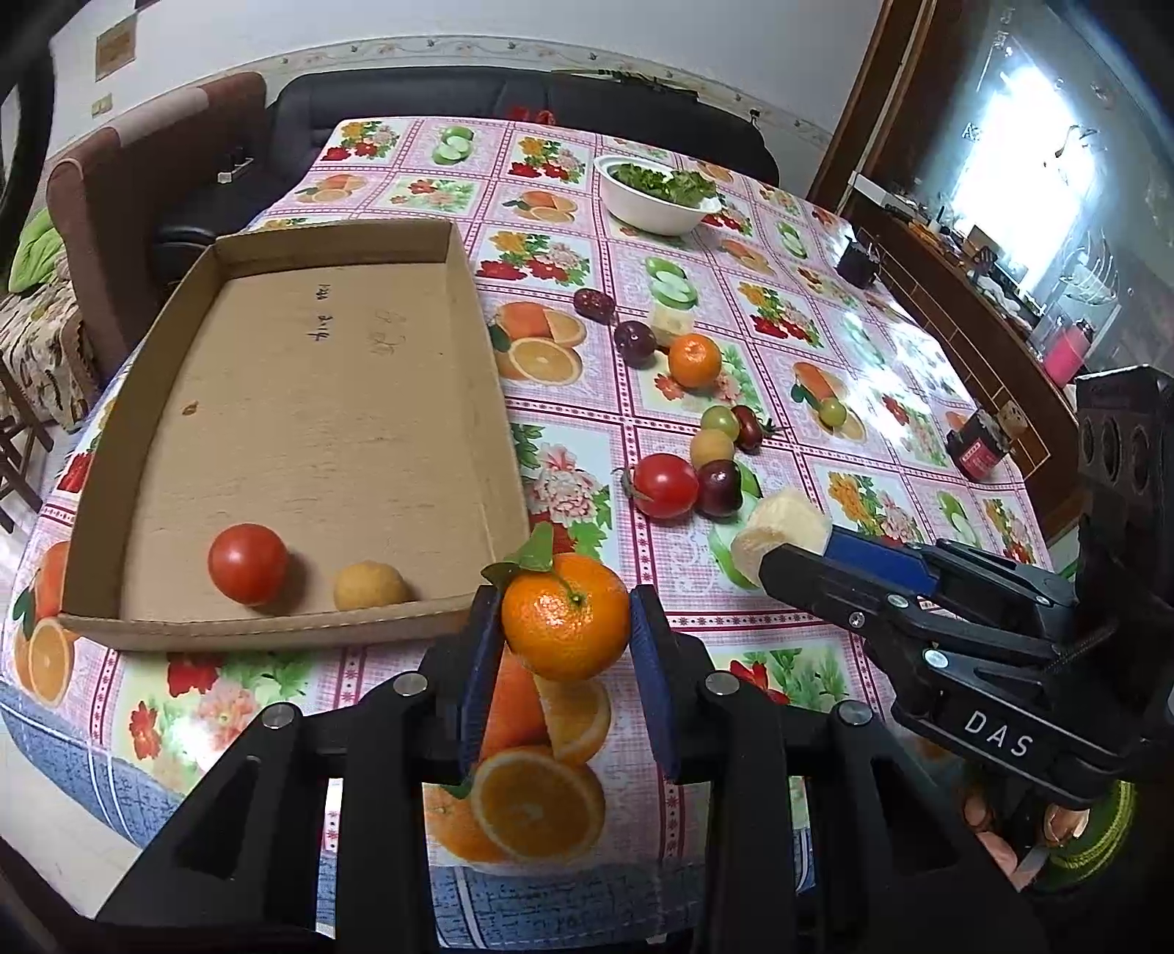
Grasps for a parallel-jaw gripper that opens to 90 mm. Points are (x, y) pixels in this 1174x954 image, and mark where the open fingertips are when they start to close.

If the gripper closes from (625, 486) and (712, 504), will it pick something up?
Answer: No

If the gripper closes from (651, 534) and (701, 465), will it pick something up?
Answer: No

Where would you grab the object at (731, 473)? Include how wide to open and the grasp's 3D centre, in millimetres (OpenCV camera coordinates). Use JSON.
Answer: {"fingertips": [[613, 498], [748, 512]], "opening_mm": 77, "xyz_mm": [61, 12, 223]}

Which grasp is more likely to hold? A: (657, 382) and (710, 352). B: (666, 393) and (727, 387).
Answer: A

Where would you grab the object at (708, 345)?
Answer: [[663, 377], [723, 374]]

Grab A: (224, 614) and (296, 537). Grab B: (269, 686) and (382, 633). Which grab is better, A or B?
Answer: A

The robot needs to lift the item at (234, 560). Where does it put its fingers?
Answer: [[217, 622], [303, 530]]

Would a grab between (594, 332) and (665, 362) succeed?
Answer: No

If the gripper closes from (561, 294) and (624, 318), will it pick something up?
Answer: Yes

